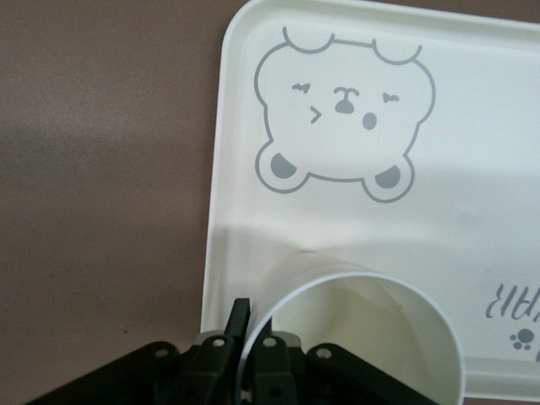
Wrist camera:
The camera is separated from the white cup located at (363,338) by 183 millimetres.
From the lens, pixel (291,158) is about 188 millimetres away.
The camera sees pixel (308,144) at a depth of 187 millimetres.
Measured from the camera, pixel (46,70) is 178 millimetres away.
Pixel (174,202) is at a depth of 192 millimetres.
